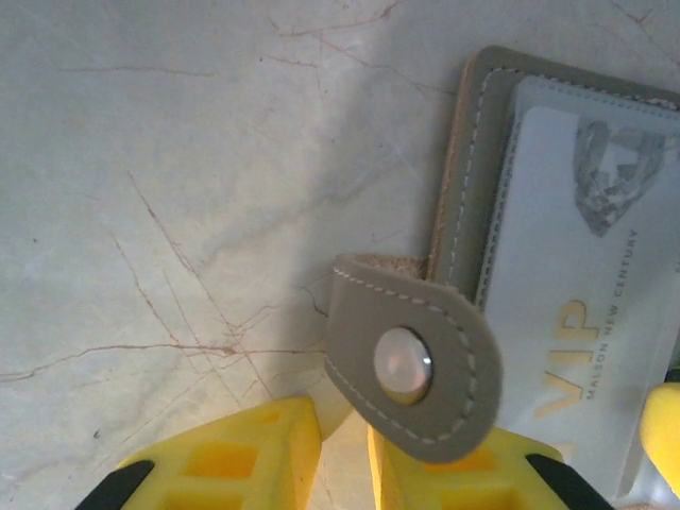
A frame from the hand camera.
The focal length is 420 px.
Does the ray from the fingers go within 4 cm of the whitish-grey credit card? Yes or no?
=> no
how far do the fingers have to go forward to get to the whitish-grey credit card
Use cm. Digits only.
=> 0.8
